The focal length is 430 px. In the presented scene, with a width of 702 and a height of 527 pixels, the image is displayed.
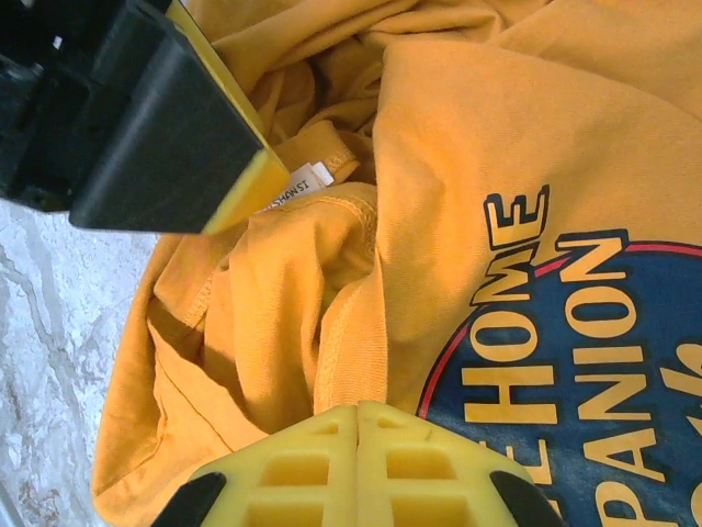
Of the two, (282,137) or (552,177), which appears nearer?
(552,177)

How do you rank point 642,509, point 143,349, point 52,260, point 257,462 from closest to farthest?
point 257,462, point 642,509, point 143,349, point 52,260

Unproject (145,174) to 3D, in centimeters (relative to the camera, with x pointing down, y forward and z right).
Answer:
(-2.4, 11.6, -5.6)

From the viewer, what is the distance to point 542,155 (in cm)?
14.5

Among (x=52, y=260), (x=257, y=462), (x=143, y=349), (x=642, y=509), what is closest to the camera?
(x=257, y=462)

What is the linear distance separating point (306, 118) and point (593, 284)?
0.463 feet

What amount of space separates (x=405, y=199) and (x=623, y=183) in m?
0.081

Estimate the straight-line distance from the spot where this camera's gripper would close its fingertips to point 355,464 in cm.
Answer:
2.8

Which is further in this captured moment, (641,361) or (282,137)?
(282,137)

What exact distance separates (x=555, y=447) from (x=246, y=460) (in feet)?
0.378

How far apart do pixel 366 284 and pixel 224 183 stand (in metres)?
0.054

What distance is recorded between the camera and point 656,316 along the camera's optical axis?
14.2 cm

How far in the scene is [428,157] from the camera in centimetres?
15.0

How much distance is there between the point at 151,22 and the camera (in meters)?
0.101

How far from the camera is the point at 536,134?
14.6cm

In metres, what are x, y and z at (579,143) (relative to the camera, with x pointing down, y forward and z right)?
(-0.042, 0.147, 0.078)

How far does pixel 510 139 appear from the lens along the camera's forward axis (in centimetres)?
14.5

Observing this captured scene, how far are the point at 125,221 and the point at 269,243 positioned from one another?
4.7cm

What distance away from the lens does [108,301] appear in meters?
0.259

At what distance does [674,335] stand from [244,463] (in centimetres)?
14.3

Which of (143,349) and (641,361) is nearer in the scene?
(641,361)

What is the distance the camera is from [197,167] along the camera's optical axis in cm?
12.1

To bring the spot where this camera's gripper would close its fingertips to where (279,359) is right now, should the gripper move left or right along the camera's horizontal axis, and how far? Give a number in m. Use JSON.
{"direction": "left", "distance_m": 0.026}

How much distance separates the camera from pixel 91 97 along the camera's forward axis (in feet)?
0.340

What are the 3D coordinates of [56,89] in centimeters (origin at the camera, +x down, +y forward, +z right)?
(-4.1, 9.9, -6.9)

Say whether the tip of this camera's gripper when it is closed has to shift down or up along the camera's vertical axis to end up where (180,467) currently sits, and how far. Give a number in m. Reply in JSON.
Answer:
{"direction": "down", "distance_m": 0.049}

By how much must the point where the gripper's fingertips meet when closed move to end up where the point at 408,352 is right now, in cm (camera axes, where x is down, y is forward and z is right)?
(-0.5, 5.3, 1.8)
